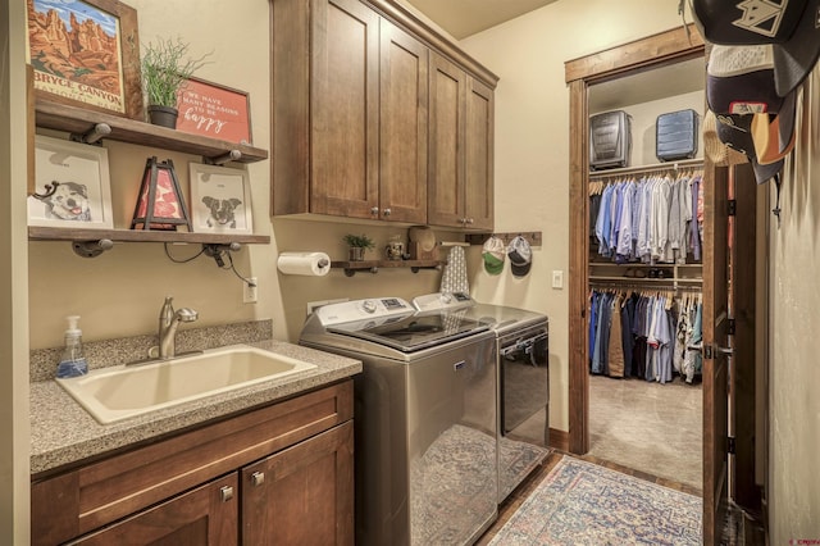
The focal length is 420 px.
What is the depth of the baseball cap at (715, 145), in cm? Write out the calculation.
Edge pixels: (706, 111), (746, 163)
Real size ≈ 20.8 cm
Size in pixels = √((746 − 706)² + (163 − 111)²) = 66 px
Depth = focal length × real size ÷ size in pixels = 420 × 20.8 ÷ 66 = 132.4 cm
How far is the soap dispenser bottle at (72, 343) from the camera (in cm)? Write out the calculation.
Edge pixels: (72, 315), (72, 378)
Real size ≈ 20.0 cm
Size in pixels = 378 − 315 = 63 px
Depth = focal length × real size ÷ size in pixels = 420 × 20.0 ÷ 63 = 133.3 cm
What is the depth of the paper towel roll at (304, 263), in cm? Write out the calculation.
Edge pixels: (276, 264), (331, 264)
Real size ≈ 24.9 cm
Size in pixels = 331 − 276 = 55 px
Depth = focal length × real size ÷ size in pixels = 420 × 24.9 ÷ 55 = 190.1 cm
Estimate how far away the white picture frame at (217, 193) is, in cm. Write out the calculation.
Edge pixels: (221, 166), (221, 234)
Real size ≈ 28.1 cm
Size in pixels = 234 − 166 = 68 px
Depth = focal length × real size ÷ size in pixels = 420 × 28.1 ÷ 68 = 173.6 cm
